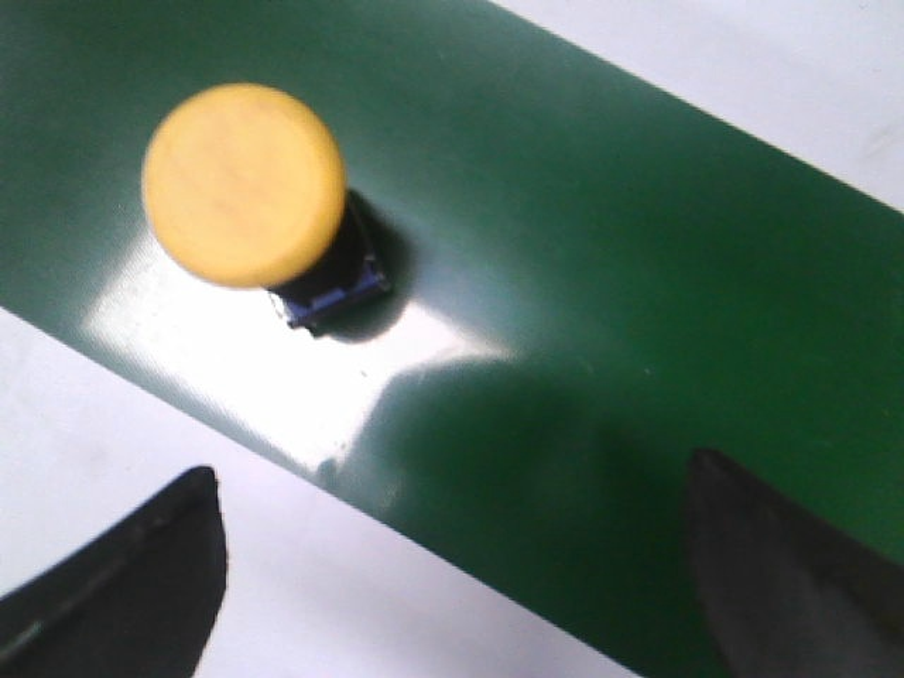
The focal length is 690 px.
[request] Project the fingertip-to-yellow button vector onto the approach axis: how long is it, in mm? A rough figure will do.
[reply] 22 mm
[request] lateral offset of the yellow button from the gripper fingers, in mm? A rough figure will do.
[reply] 38 mm left
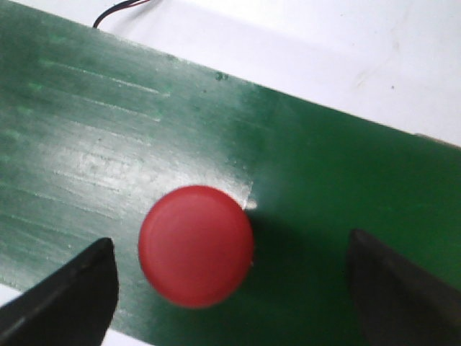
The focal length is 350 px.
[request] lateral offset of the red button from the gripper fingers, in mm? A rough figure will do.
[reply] 13 mm left
